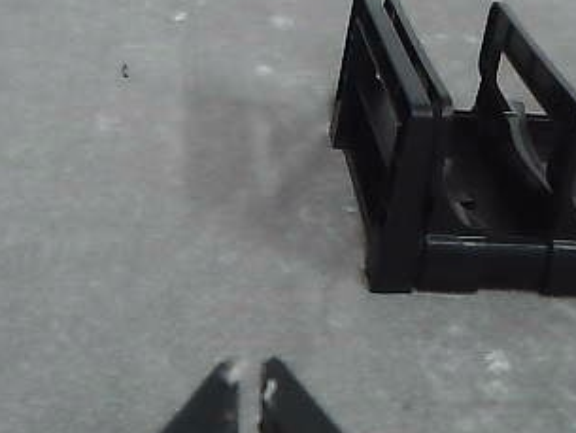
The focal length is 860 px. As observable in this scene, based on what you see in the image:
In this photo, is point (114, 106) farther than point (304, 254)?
Yes

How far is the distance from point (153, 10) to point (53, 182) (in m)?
0.203

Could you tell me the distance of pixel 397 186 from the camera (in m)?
0.307

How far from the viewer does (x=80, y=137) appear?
0.397m

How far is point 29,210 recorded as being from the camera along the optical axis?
1.135ft

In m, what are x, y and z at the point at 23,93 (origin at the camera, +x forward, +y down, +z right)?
(0.425, -0.062, -0.133)

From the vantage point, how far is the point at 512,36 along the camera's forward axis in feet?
1.201

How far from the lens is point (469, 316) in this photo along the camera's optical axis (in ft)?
1.065

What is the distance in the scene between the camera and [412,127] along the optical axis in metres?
0.295

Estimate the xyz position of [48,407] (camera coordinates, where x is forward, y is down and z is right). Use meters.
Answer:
(0.264, 0.059, -0.074)

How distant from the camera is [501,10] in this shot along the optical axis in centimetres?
37.9

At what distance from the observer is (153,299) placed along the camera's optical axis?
1.020 ft

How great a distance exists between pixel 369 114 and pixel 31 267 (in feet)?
0.489

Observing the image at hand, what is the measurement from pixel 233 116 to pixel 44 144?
96mm

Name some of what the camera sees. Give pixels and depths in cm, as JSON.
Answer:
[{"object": "plate rack", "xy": [537, 171], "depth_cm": 36.5}]

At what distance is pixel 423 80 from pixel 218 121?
0.138m

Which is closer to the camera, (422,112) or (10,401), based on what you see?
(10,401)

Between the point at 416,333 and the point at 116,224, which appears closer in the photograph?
the point at 416,333
